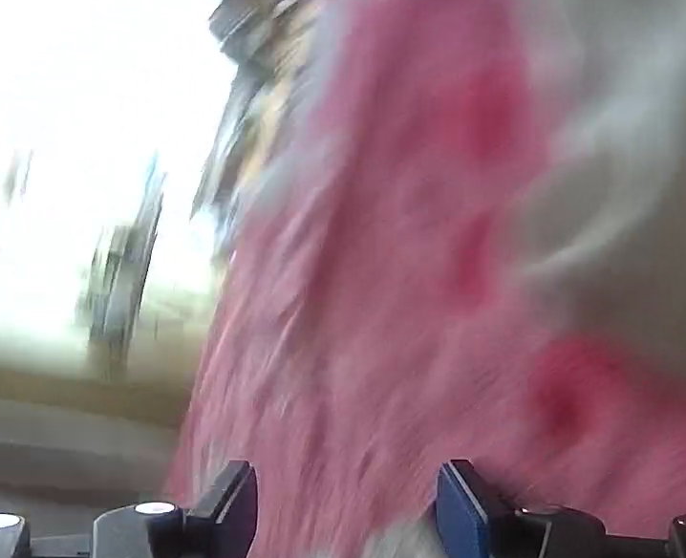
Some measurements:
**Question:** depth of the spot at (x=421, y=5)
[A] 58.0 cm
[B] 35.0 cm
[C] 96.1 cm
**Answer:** [B]

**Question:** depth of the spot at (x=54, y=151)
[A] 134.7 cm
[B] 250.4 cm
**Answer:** [B]

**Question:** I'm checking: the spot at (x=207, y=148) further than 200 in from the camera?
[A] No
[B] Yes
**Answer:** [A]

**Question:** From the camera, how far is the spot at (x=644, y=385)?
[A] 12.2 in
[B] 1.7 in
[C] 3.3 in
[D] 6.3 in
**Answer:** [D]

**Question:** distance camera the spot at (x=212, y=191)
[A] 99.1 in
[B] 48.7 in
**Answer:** [A]

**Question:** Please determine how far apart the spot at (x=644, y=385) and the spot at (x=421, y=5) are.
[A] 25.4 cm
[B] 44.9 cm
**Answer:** [A]

